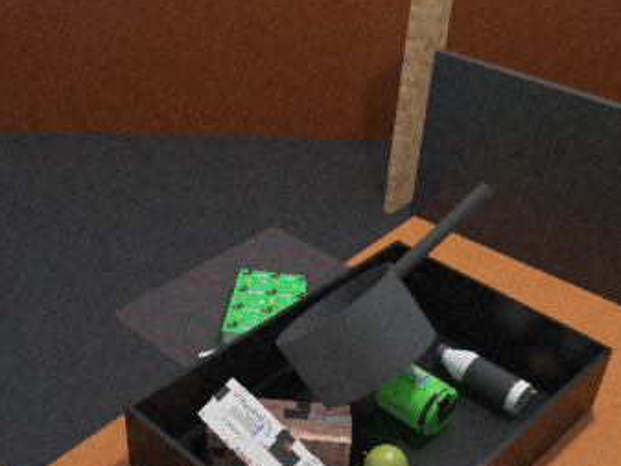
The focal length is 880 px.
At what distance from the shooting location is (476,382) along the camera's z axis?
137.0 centimetres

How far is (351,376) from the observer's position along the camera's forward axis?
1.18m

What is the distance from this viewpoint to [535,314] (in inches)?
54.69

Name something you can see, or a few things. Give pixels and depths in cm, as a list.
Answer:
- pot (369,325): 117.1 cm
- jar (417,400): 127.5 cm
- box (269,450): 111.0 cm
- bottle (485,378): 136.2 cm

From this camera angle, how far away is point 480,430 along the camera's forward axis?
4.356 ft

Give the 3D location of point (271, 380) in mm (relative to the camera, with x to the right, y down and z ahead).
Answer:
(-62, 237, 1389)

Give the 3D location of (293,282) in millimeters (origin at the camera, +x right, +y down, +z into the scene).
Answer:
(-30, 91, 1572)

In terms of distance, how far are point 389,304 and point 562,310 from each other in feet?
1.76

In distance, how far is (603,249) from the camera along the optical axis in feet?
5.26

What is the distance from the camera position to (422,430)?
1277mm

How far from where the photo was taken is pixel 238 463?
1219 millimetres

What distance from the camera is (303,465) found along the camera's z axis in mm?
1100
